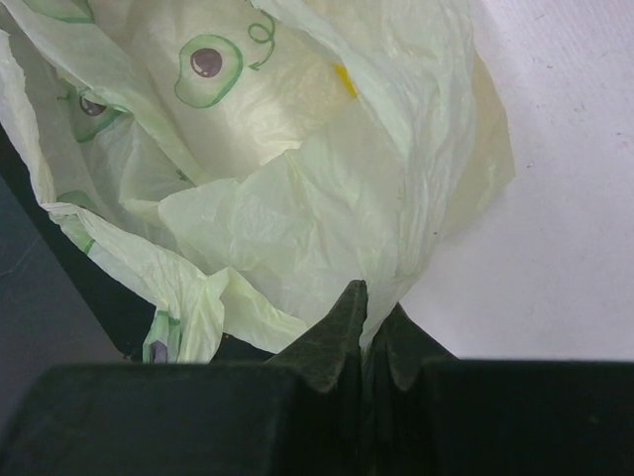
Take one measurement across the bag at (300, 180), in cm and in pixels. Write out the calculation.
Real span ~ 29.0 cm
Endpoints: (32, 180), (508, 180)
Span in pixels = 508 - 32 = 476 px
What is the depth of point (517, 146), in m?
0.32
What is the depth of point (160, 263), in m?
0.19
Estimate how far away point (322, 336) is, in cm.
9.3
